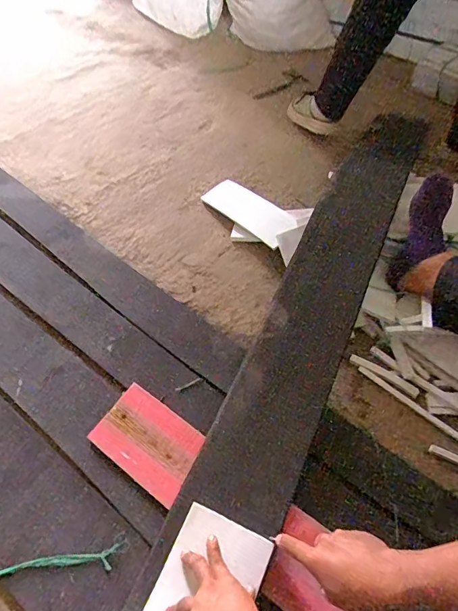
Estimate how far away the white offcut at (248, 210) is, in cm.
105.9
